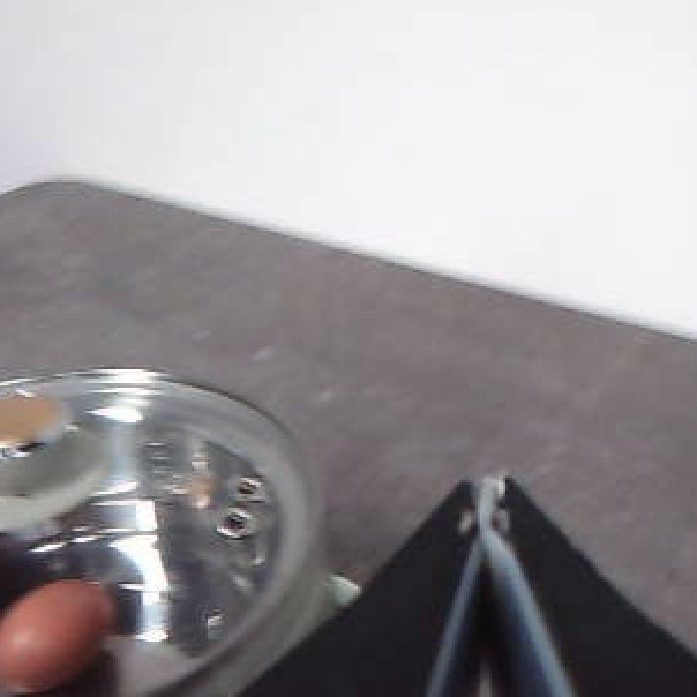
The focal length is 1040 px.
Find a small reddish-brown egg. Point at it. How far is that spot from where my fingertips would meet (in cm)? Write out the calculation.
Where the fingertips would meet: pixel (486, 506), depth: about 13.4 cm
Small reddish-brown egg: pixel (49, 633), depth: about 45.5 cm
Forward = object depth - fingertip depth = 45.5 - 13.4 = 32.1 cm
Right of the fingertips: about -19.0 cm
Down from the fingertips: about 11.7 cm
Total distance = sqrt(forward^2 + right^2 + down^2) = sqrt(32.1^2 + (-19.0)^2 + 11.7^2) = 39.1 cm
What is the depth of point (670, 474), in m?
0.705
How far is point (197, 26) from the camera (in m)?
0.956
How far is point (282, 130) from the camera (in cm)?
96.9
